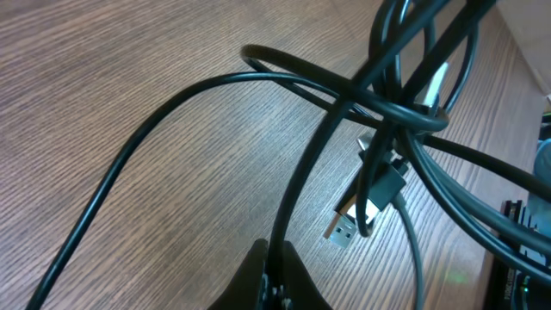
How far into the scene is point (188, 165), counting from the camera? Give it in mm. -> 195
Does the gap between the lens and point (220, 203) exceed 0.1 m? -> Yes.
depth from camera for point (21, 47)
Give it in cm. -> 16.0
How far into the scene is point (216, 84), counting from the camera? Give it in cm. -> 21.7
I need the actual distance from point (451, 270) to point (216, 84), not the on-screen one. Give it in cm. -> 33.8
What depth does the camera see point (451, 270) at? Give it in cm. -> 32.8
